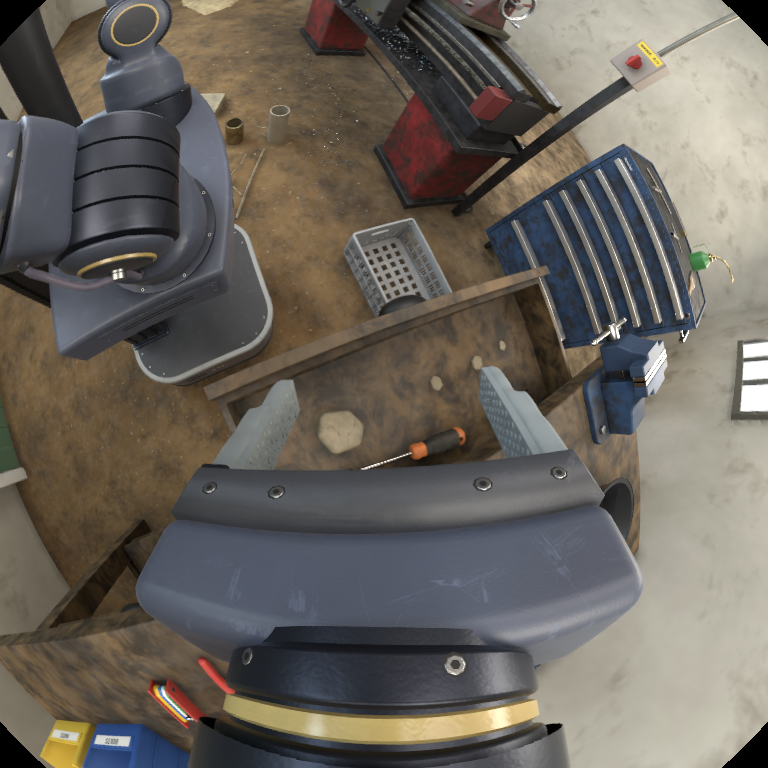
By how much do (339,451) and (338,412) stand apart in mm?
58

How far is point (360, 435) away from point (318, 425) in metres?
0.064

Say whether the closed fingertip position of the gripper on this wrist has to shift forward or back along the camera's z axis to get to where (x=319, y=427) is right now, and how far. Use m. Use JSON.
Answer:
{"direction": "forward", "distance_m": 0.275}

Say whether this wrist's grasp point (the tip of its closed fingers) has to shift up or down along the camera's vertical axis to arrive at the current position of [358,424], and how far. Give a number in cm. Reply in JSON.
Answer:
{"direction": "down", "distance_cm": 5.7}

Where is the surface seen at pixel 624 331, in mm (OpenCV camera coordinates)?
(941, -205, 938)

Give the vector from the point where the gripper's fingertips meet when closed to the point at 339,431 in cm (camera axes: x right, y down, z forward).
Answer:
(-6.7, 6.6, 27.9)

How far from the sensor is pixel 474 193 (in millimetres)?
1259

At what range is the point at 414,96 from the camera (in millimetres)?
906

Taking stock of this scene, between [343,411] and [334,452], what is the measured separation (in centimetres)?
6.2

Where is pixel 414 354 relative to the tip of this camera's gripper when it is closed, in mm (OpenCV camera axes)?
(51, -54, 363)

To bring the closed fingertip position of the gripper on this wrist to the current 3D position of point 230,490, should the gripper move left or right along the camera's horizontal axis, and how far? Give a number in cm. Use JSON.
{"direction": "left", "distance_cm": 4.2}

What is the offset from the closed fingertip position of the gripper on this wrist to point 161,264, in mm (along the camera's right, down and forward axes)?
(-214, -117, 62)

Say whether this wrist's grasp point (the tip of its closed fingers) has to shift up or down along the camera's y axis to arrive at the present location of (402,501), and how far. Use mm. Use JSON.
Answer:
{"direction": "down", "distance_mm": 24}

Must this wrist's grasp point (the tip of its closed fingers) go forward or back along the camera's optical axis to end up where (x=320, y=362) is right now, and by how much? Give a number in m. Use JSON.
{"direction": "forward", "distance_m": 0.227}

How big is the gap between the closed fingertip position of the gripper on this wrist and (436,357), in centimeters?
39.3

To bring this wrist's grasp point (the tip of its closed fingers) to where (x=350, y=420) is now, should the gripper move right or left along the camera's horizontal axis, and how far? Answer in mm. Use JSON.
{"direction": "left", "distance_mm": 51}

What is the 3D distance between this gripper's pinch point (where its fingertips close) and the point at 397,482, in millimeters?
95

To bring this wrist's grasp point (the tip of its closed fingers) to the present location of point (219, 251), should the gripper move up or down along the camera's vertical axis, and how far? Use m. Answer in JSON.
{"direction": "up", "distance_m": 0.167}

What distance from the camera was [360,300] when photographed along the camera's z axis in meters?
1.255

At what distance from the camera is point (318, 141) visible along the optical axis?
3.959 ft
